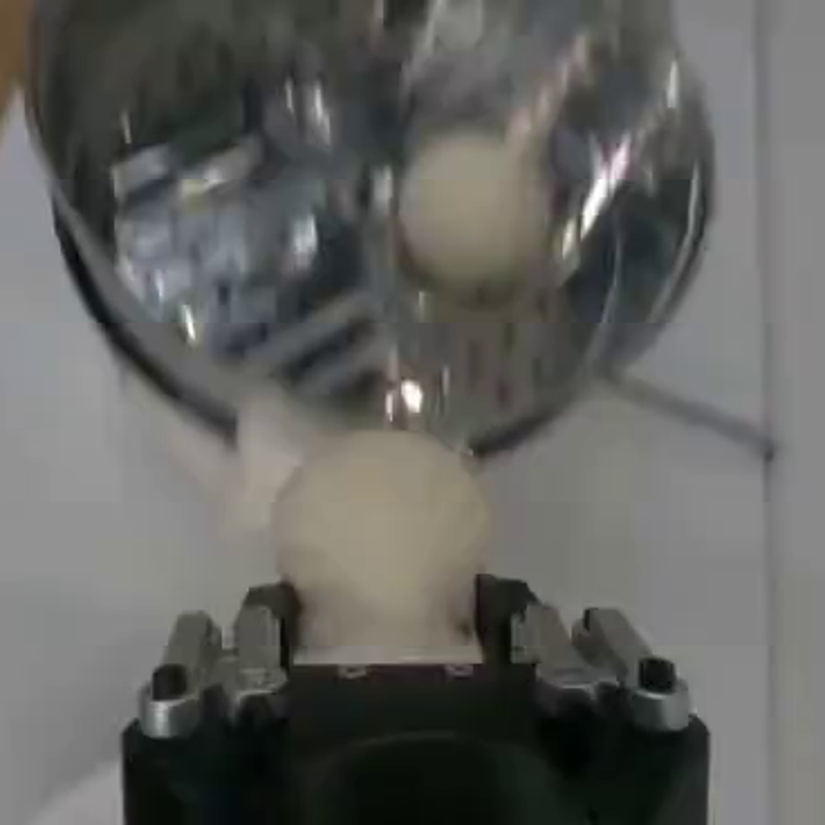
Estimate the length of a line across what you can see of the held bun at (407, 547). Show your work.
Physical span ≈ 5.4 cm
Edges: (276, 547), (483, 547)
Apparent span = 483 - 276 = 207 px
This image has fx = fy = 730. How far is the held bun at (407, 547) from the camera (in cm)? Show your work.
Depth = focal length · physical span / apparent span = 730 · 5.4 / 207 = 19.0 cm
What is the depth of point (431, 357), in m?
0.35
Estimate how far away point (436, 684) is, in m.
0.13
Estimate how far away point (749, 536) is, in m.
0.50
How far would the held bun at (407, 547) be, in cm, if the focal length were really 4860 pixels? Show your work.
Depth = focal length · physical span / apparent span = 4860 · 5.4 / 207 = 126.8 cm
